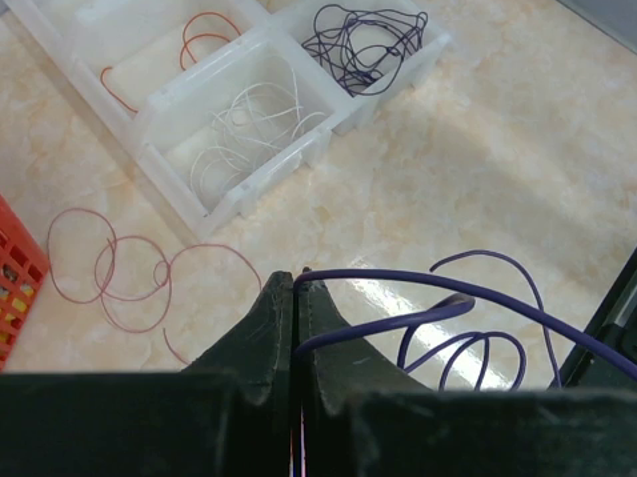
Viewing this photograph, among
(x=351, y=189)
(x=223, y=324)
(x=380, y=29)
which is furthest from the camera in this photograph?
(x=380, y=29)

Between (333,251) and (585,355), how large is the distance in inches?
10.74

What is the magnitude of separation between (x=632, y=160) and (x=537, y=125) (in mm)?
115

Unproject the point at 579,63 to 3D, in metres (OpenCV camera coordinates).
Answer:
(0.318, -0.214, 0.638)

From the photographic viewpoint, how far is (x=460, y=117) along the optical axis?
594 mm

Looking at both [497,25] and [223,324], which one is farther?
[497,25]

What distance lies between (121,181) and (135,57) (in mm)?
147

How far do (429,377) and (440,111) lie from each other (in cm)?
29.3

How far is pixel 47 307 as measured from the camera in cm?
47.8

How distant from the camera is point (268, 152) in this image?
0.55 meters

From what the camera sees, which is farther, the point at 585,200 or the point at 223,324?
the point at 585,200

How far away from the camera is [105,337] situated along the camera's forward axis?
47.8cm

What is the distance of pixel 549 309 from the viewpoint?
539 millimetres

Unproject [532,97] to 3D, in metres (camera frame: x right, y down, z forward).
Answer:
(0.251, -0.165, 0.614)

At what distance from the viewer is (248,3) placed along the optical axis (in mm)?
510

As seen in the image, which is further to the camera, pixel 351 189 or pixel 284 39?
pixel 351 189

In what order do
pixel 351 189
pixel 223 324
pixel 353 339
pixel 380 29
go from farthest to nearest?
pixel 380 29 > pixel 351 189 > pixel 223 324 > pixel 353 339

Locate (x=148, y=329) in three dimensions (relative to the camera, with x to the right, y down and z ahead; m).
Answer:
(-0.160, 0.085, 0.485)

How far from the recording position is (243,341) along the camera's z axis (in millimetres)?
93

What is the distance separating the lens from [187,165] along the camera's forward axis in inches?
20.94

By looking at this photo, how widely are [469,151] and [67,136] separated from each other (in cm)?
43.5

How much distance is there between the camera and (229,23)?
545mm

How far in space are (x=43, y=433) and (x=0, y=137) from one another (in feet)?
1.94
